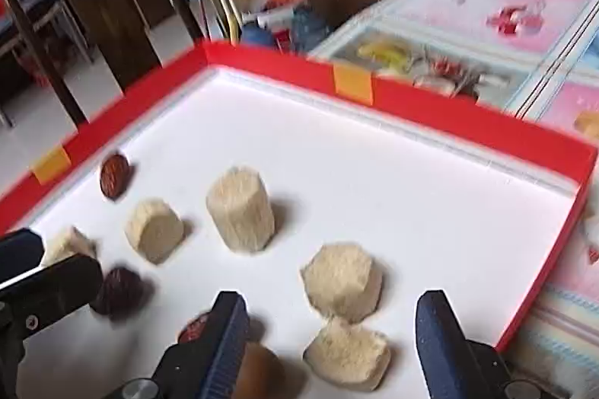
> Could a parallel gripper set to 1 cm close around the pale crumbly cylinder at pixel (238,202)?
No
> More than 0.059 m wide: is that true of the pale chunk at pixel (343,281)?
No
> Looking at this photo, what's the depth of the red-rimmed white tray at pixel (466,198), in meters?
0.183
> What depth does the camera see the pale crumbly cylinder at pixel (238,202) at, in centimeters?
17.7
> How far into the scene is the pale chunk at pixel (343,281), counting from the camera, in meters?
0.150
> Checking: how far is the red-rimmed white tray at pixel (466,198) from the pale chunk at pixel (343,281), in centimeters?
6.6
